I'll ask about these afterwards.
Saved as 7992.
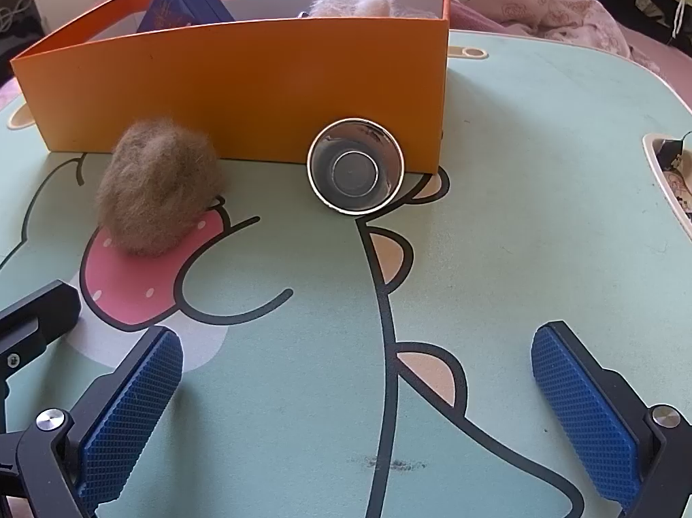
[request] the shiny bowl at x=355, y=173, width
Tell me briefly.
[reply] Roughly 3.9 cm.
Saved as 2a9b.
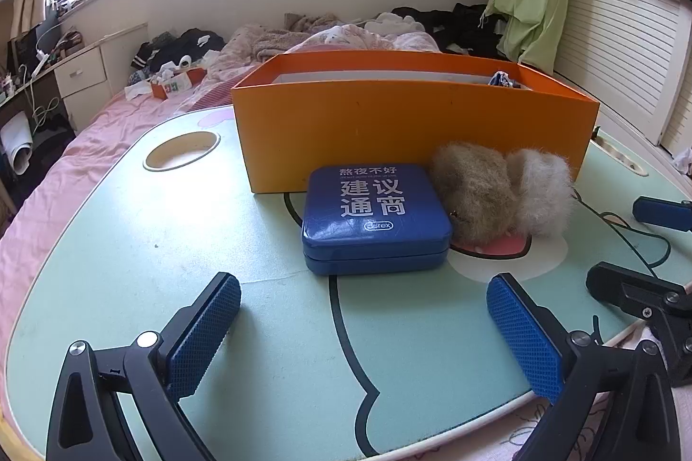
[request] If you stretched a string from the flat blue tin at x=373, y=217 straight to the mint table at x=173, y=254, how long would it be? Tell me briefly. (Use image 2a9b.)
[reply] Somewhere around 12.2 cm.
